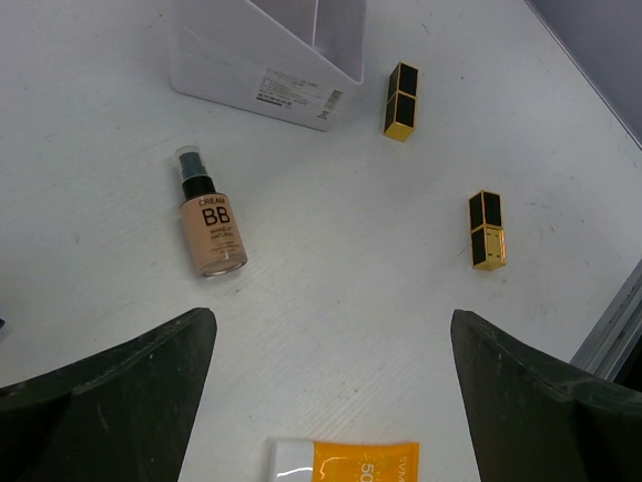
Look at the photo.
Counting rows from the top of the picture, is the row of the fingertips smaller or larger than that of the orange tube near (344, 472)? smaller
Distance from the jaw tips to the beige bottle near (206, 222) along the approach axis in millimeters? 135
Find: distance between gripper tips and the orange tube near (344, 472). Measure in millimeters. 200
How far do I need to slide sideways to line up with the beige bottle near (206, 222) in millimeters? 93 to the left
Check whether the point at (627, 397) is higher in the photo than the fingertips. no
